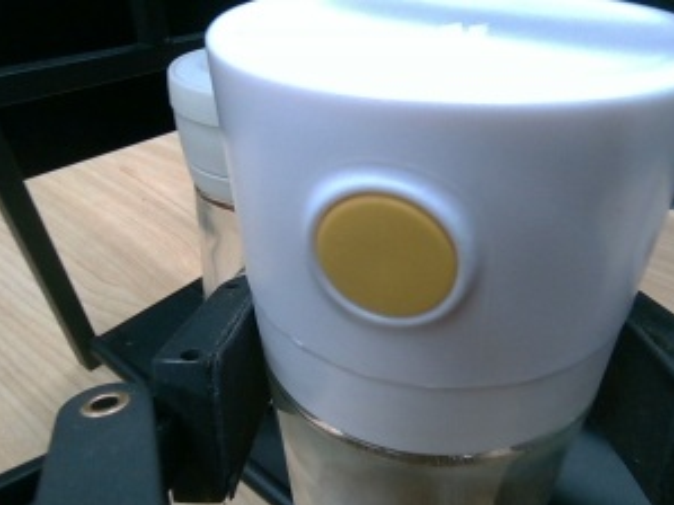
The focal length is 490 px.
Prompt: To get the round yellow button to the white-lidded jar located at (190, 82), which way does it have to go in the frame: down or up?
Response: up

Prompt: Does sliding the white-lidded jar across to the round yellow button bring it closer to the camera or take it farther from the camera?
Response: closer

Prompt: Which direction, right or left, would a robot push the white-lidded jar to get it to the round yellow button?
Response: right

